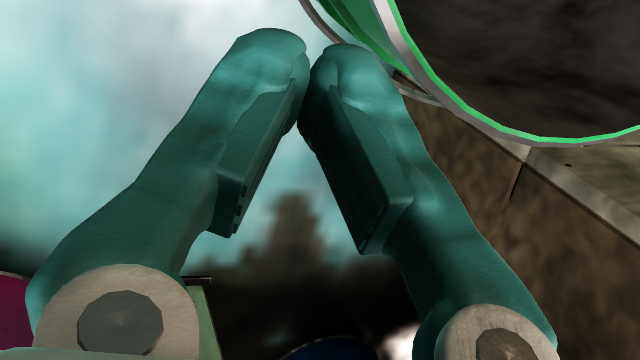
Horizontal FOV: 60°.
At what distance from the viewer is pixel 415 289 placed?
0.09m

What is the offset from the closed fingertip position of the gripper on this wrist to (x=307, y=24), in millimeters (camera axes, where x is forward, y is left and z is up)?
(421, 8, 130)

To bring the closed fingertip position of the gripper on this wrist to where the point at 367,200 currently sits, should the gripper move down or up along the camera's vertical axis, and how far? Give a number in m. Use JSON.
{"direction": "down", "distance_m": 0.026}

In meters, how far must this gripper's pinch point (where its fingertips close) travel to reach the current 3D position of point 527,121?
0.13

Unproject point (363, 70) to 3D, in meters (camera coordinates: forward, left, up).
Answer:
(0.107, -0.008, 0.021)

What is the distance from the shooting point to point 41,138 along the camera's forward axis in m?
0.51

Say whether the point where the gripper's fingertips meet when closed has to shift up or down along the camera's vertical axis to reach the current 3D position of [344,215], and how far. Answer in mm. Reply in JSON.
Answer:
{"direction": "down", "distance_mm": 29}

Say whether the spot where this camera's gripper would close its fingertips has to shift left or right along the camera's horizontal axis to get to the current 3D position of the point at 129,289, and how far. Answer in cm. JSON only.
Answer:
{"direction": "left", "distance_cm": 1.9}

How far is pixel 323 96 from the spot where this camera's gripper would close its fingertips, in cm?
1.4

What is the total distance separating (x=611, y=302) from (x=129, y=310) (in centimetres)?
36.2

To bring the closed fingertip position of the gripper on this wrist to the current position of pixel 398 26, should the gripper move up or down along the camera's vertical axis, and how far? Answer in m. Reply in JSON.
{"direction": "up", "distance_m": 0.022}

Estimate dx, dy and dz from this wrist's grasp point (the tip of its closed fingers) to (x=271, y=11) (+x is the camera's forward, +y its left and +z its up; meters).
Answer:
(0.402, 0.042, 0.137)

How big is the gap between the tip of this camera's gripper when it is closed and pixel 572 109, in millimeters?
159

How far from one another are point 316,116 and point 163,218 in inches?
1.79

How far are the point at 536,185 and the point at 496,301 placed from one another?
1.161 feet

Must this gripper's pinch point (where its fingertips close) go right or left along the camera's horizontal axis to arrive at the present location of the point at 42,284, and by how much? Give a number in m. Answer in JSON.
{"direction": "left", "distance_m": 0.030}

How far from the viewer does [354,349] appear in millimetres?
763

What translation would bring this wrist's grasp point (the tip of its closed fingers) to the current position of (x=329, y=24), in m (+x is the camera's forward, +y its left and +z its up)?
(0.429, -0.013, 0.132)

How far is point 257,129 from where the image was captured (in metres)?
0.09

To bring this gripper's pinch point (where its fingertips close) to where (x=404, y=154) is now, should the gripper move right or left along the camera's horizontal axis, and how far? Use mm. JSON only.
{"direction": "right", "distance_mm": 19}
